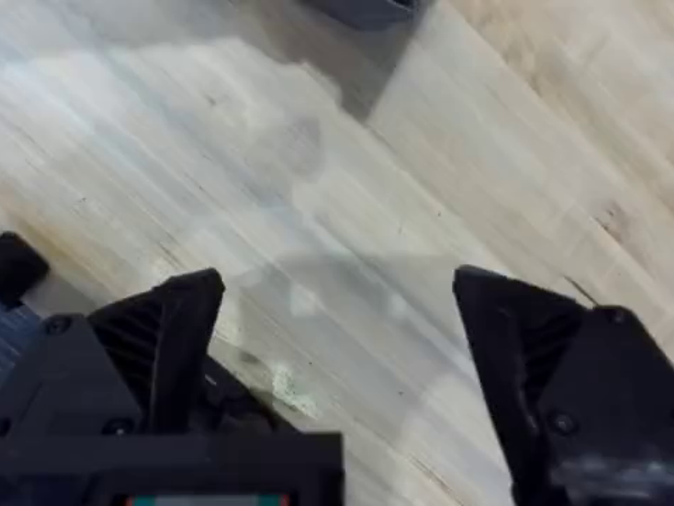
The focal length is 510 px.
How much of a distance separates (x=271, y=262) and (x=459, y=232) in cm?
17.5

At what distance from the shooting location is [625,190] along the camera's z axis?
0.49 m

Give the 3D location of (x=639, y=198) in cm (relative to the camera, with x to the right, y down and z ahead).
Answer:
(29.0, -5.2, 49.2)

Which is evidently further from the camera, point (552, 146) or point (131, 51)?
point (552, 146)

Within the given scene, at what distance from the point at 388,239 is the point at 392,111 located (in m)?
0.12

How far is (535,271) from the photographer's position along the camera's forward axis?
0.49 m

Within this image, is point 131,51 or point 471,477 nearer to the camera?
point 131,51

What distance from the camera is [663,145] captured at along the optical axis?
49.1 centimetres

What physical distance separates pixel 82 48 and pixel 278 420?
0.37 metres

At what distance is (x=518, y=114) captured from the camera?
0.47m

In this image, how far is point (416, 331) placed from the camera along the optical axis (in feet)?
1.57

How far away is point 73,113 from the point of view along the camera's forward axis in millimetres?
434

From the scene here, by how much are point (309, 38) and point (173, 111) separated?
135mm

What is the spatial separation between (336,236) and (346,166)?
64 mm

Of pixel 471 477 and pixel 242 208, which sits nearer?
pixel 242 208

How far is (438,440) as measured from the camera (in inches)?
19.25

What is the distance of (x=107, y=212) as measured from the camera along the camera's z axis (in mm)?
443

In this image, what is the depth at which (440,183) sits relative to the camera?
47.1 centimetres

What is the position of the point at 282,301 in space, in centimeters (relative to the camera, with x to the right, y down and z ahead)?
(-4.9, 4.4, 46.4)

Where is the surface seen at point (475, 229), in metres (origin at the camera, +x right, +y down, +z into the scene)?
(0.128, -0.022, 0.478)

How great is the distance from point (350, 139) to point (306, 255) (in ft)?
0.36
